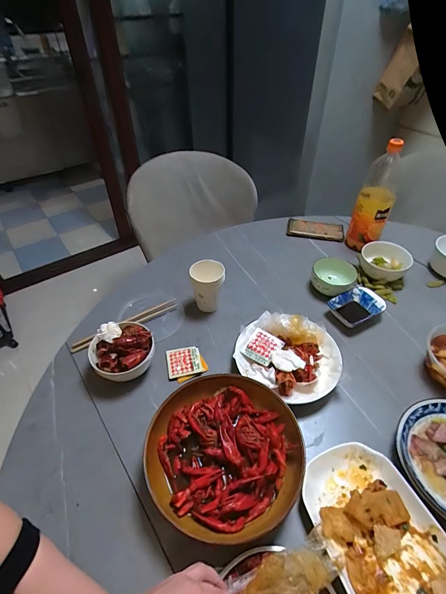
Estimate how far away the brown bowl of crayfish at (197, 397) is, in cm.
49.4
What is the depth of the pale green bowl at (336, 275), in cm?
77.8
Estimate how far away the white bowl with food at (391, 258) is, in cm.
81.2
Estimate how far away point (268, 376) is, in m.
0.587
